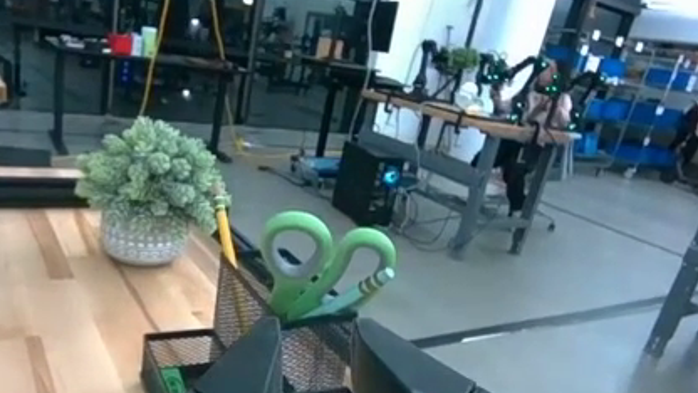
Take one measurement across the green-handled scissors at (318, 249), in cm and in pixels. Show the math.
Physical size ≈ 4.6 cm
Edge pixels: (299, 212), (336, 282)
Apparent size = √((336 - 299)² + (282 - 212)²) = 79 px
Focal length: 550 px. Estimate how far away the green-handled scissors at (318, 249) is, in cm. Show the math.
Distance = focal length × physical size / apparent size = 550 × 4.6 / 79 = 32.0 cm
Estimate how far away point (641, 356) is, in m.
2.522
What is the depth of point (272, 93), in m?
4.947
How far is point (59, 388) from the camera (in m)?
0.373
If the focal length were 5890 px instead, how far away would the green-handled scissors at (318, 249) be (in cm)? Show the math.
Distance = focal length × physical size / apparent size = 5890 × 4.6 / 79 = 343.0 cm
